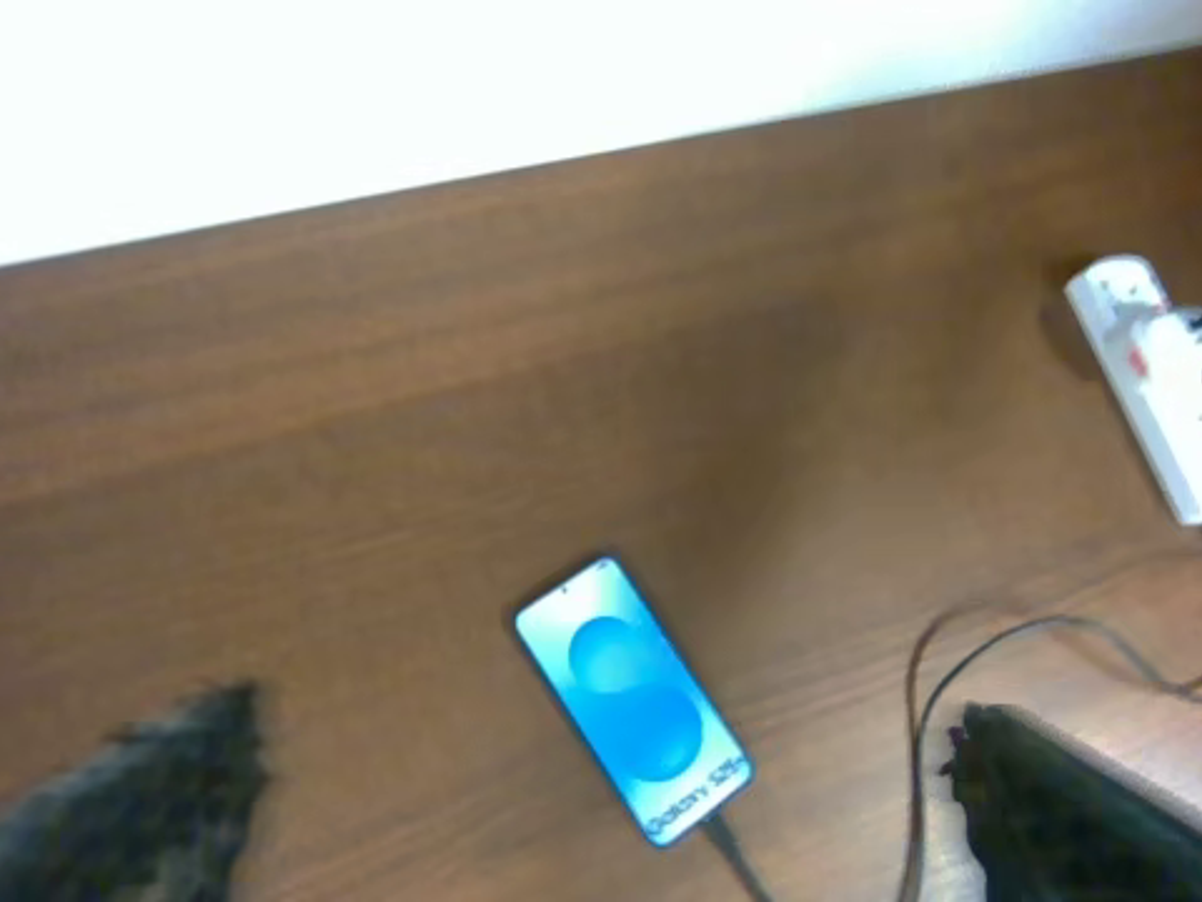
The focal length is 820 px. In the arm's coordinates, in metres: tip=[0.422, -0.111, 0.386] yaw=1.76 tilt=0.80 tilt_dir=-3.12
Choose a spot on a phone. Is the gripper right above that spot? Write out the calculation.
Phone: at (667, 750)
Spot straight below the gripper: (494, 733)
Offset right in the image ≈ 0.100 m
Offset up in the image ≈ -0.008 m
Image right, in the arm's axes = (cos(yaw), sin(yaw)) = (cos(1.76), sin(1.76)) = (-0.188, 0.982)
Image up, in the arm's axes = (-sin(yaw), cos(yaw)) = (-0.982, -0.188)
Move = offset right · image right + offset up · image up = 0.100 · (-0.188, 0.982) + (-0.008) · (-0.982, -0.188) = (-0.011, 0.100) m
Goal = tip + move = (0.422, -0.111) + (-0.011, 0.100) = (0.411, -0.011) m
Length of the move = √((-0.011)² + 0.100²) = 0.101 m
Lined up (within 0.02 m)? 0.101 ≥ 0.02, so no
